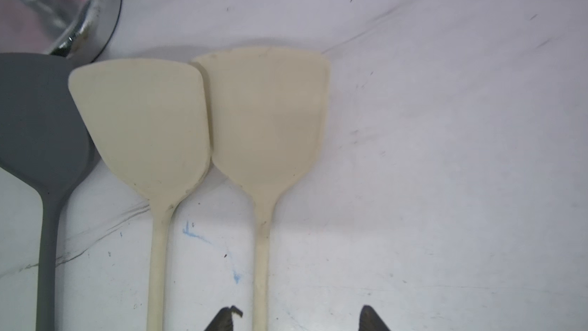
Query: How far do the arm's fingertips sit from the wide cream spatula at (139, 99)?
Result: 15.0 centimetres in a straight line.
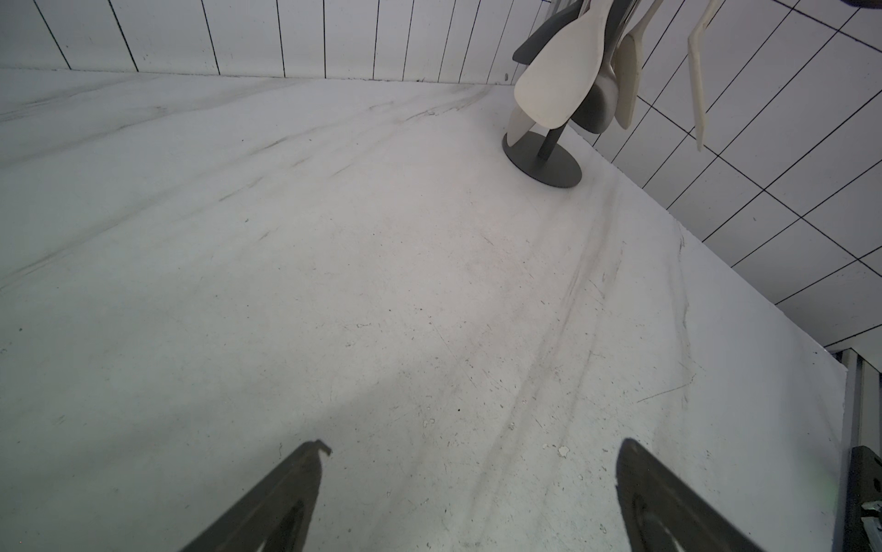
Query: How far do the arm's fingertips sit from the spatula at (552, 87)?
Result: 41.4 centimetres in a straight line.
